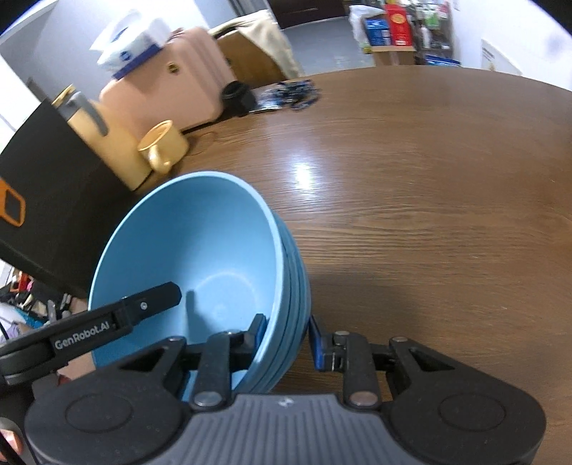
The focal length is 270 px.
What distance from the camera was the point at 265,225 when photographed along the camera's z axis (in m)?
0.146

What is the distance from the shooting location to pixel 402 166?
12.90 inches

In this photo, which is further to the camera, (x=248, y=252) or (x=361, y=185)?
(x=361, y=185)

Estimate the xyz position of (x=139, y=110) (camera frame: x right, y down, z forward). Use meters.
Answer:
(-0.366, -0.366, 0.510)

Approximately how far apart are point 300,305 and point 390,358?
0.047 meters

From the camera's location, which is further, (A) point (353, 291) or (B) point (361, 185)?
(B) point (361, 185)

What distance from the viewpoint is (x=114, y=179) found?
0.469 m

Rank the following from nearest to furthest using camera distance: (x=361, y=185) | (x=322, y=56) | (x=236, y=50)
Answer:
(x=361, y=185), (x=236, y=50), (x=322, y=56)

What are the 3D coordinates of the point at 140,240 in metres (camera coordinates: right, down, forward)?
(-0.104, -0.012, 0.168)

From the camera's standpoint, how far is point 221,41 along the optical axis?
574mm

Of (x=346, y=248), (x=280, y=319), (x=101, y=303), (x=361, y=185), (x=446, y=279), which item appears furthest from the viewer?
(x=361, y=185)

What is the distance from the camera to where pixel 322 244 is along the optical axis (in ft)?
1.039

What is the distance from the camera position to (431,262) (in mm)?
260

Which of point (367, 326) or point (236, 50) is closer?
point (367, 326)

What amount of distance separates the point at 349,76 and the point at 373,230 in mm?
416

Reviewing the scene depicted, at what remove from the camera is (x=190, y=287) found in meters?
0.188

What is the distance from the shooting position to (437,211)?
11.09 inches

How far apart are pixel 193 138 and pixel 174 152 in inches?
2.96

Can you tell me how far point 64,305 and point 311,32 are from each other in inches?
170.60

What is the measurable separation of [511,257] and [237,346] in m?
0.305

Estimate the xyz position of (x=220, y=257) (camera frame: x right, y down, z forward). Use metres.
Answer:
(-0.047, 0.000, 0.183)

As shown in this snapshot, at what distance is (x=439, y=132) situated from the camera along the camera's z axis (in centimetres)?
33.4

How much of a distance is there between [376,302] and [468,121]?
351 mm
